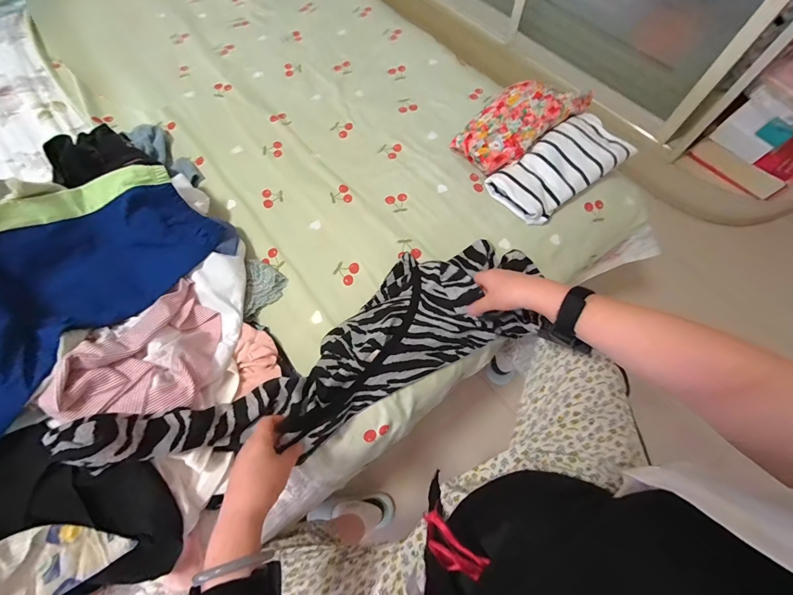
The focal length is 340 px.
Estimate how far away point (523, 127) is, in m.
0.69
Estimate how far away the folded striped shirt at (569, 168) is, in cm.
69.5
